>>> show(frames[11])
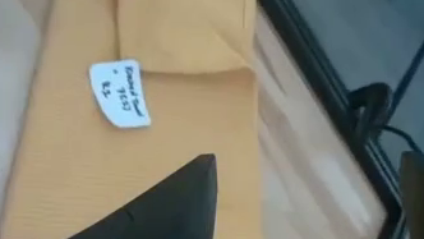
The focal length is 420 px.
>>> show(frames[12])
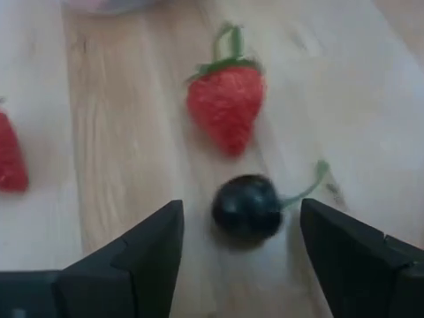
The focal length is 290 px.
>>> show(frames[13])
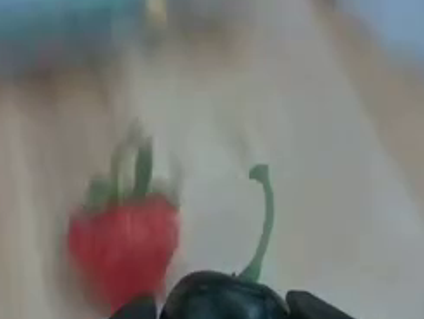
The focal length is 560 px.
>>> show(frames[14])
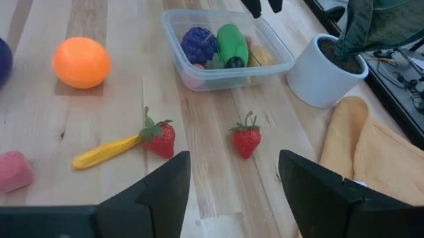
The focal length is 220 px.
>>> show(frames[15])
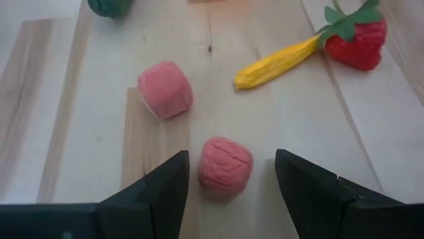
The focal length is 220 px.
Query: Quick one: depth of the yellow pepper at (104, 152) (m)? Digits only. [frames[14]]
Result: 0.21
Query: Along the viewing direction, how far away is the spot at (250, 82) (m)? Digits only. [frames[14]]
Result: 0.33
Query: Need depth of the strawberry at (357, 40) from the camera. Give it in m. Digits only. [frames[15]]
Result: 0.12
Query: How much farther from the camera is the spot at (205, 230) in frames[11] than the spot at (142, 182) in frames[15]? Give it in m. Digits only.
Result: 0.02
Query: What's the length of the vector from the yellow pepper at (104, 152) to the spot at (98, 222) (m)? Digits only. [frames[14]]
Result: 0.19
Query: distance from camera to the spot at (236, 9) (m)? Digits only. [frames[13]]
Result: 0.25
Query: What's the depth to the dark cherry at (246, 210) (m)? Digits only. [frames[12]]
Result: 0.10
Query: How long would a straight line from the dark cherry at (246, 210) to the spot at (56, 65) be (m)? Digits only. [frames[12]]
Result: 0.12
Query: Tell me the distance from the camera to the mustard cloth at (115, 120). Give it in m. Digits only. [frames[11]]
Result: 0.29
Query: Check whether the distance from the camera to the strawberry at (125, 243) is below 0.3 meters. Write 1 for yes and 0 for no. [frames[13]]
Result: 1
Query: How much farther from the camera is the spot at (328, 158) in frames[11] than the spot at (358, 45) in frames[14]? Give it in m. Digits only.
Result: 0.15
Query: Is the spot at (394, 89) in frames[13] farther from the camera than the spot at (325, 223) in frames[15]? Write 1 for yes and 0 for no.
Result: 1
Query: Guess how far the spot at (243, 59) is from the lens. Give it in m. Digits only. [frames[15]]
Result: 0.15
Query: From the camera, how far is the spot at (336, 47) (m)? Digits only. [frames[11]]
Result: 2.16
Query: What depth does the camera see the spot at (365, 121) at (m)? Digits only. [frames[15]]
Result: 0.12
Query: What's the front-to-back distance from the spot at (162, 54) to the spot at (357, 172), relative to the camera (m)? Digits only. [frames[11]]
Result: 0.14
